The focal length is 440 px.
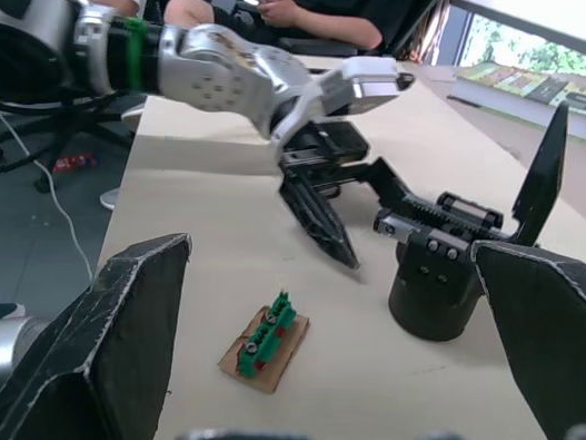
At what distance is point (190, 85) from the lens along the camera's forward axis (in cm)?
32.6

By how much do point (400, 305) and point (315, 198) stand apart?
9.0 centimetres

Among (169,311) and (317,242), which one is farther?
(317,242)

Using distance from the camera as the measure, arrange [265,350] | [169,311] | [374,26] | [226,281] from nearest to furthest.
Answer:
[169,311] < [265,350] < [226,281] < [374,26]

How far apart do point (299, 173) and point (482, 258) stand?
7.99 inches

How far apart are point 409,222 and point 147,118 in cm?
31.2

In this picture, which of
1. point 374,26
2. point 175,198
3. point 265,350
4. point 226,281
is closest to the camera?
point 265,350

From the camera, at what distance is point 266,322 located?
0.221m

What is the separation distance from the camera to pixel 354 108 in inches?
11.47

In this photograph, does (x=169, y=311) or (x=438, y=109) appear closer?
(x=169, y=311)

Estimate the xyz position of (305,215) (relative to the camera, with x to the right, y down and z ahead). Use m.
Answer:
(0.009, -0.003, 0.289)

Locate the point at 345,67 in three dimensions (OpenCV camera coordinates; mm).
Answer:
(34, -98, 277)

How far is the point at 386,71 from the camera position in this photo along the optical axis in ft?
0.911

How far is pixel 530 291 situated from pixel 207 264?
21.3 centimetres

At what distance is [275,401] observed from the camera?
0.659 ft

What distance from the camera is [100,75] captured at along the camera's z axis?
12.51 inches

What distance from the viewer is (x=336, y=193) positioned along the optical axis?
1.148 feet

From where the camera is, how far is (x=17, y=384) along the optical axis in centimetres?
5.9

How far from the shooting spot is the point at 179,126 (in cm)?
43.0

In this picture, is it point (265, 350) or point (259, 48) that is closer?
point (265, 350)

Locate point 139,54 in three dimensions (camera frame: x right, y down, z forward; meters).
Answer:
(-0.112, -0.121, 0.316)

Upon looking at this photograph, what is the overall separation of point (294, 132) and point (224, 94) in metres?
0.063

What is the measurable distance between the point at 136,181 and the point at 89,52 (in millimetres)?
99
